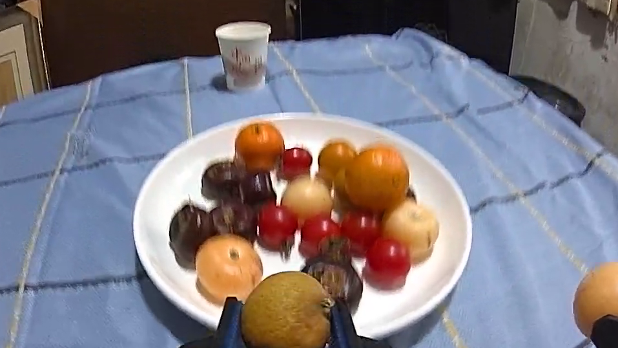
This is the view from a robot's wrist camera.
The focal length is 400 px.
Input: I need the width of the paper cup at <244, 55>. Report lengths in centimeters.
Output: Maybe 6.1 cm.
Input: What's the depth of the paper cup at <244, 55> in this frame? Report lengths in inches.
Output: Estimated at 18.8 in.
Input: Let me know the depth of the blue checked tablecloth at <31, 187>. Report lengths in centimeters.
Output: About 36.7 cm from the camera.
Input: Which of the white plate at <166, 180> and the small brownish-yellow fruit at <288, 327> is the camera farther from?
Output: Looks like the white plate.
